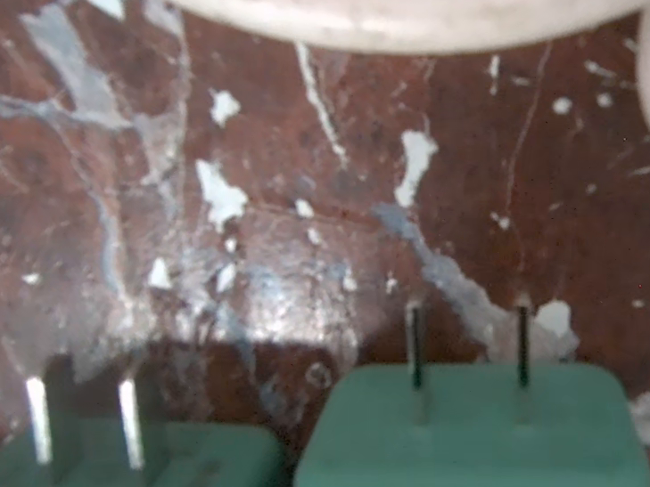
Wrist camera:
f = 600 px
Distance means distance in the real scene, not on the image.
How far do you reckon the spot at (123,81) is from the spot at (390,289)?
Just about 4.6 cm.
Camera-to-spot at (390,289) range?
It's roughly 9.0 cm from the lens.
Please report the distance between the lens and the spot at (300,133).
That's 8.7 cm.
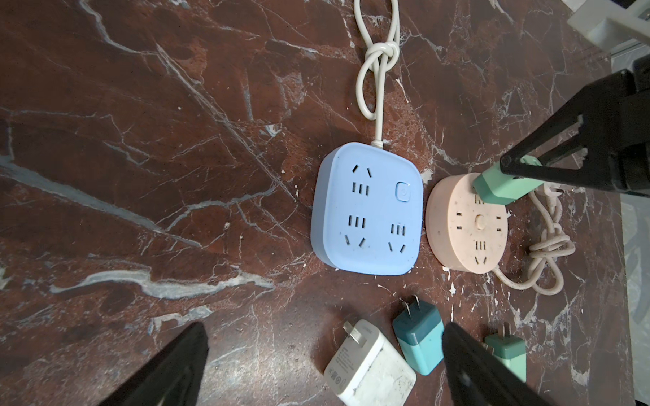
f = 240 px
How far do you reckon the spot at (345,83) is from the spot at (389,290)?
Just about 19.3 cm.
Camera-to-spot at (580,73) range?
It's roughly 46.4 cm from the lens.
Please report the distance between the lens and the spot at (300,82).
That's 21.3 cm.
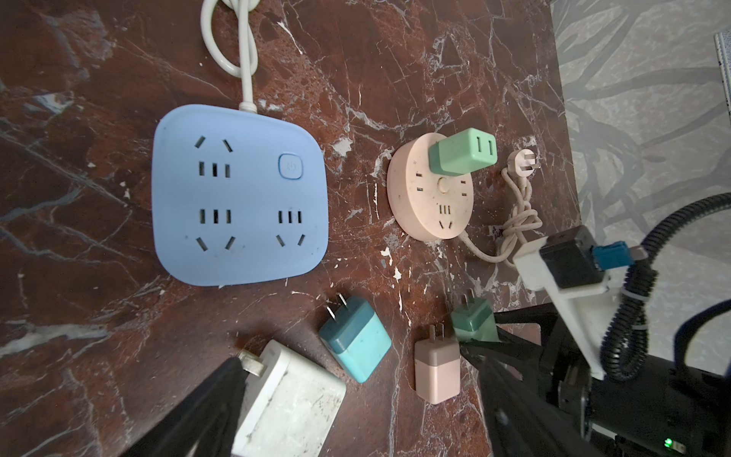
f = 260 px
How far do you reckon the spot at (655,248) is from the spot at (427,193)?
Just about 15.6 cm.
Camera-to-spot at (478,283) range?
It's roughly 32.3 cm from the lens.
Please report the distance between the lens and the spot at (409,237).
That's 26.7 cm.
